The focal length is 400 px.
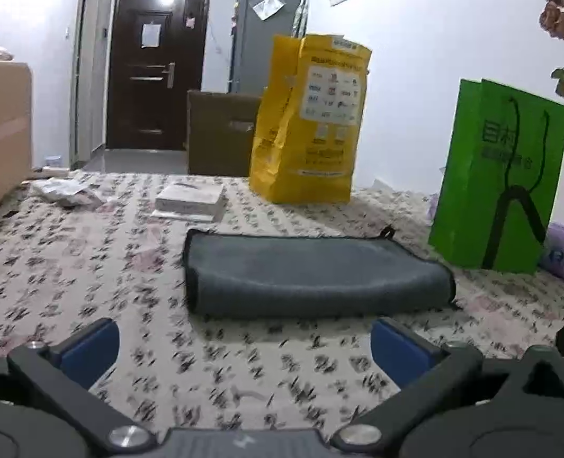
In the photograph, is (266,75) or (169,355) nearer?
(169,355)

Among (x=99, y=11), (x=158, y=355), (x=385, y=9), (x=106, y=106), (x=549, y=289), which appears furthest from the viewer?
(x=106, y=106)

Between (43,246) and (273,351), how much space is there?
12.34 inches

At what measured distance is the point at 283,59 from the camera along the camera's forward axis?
65.8cm

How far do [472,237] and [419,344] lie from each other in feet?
1.579

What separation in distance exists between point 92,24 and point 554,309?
14.628ft

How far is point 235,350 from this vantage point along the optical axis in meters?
0.311

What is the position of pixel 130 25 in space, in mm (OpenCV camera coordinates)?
(-1792, -2472, 4078)

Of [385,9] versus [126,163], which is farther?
[126,163]

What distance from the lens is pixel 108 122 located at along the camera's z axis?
4385 millimetres

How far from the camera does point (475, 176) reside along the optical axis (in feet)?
1.654

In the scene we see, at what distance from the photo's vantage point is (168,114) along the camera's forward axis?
448.1cm

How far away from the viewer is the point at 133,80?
4.284 meters

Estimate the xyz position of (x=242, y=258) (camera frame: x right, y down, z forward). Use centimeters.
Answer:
(-4.4, 3.3, 44.3)

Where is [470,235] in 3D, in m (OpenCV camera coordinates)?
(0.274, 0.010, 0.530)

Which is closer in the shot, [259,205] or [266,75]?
[259,205]

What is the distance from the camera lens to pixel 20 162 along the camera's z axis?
0.587 meters

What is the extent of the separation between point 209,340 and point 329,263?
0.600ft

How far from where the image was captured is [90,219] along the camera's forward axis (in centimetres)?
52.6

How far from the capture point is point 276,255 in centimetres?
46.4

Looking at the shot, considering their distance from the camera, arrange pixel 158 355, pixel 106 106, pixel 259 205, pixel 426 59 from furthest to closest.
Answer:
pixel 106 106 > pixel 426 59 > pixel 259 205 > pixel 158 355

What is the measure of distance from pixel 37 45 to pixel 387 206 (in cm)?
267.0

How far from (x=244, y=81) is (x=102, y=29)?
219.0 cm
